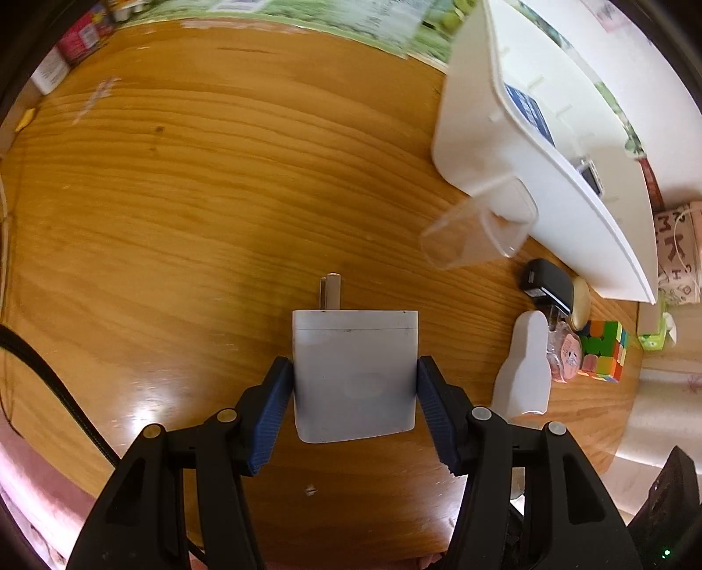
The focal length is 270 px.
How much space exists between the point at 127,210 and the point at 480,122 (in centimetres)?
20.6

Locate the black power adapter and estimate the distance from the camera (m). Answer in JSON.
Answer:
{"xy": [548, 285], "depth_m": 0.166}

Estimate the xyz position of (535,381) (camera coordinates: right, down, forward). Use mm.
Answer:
(139, 66, 162)

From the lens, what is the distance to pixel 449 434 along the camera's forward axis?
71 millimetres

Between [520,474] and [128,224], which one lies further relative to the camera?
[520,474]

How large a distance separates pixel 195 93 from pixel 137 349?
17.5cm

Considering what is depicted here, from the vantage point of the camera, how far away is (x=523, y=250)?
0.190m

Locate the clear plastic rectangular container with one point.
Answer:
(478, 234)

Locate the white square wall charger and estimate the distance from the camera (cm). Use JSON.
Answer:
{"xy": [355, 377], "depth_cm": 10.3}

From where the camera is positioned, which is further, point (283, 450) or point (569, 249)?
point (569, 249)

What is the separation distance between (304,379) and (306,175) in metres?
0.113

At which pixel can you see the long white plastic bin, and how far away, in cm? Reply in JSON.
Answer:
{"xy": [548, 175], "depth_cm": 10.6}

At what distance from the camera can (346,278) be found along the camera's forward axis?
151 mm

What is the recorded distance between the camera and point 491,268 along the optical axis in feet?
0.585

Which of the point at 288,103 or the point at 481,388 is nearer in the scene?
the point at 288,103

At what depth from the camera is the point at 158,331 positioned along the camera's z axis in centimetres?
12.2

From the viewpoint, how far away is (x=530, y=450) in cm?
5.9

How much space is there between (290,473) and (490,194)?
0.204 meters

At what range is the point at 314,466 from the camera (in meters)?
0.142

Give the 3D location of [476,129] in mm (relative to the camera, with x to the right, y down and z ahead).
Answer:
(64, -84, 110)

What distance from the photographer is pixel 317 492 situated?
142mm
